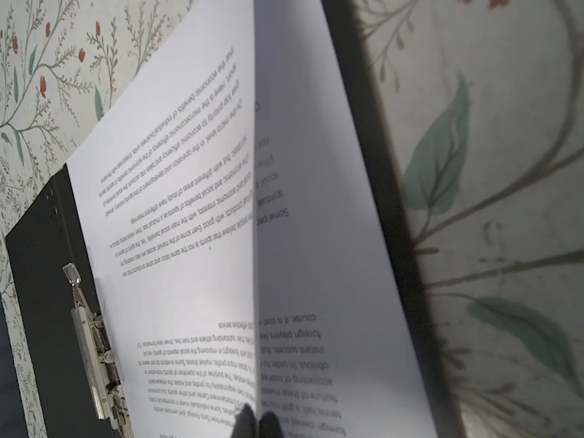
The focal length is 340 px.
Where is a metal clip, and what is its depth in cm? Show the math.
Position in the image: (92, 337)
Edges: (73, 264), (117, 429)
Size in the image = √((117 − 73)² + (429 − 264)²) = 171 px
Actual size ≈ 11.4 cm
Depth = focal length × actual size ÷ size in the image = 340 × 11.4 ÷ 171 = 22.7 cm
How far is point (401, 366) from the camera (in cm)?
10.3
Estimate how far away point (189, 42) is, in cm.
14.5
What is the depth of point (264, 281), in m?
0.14
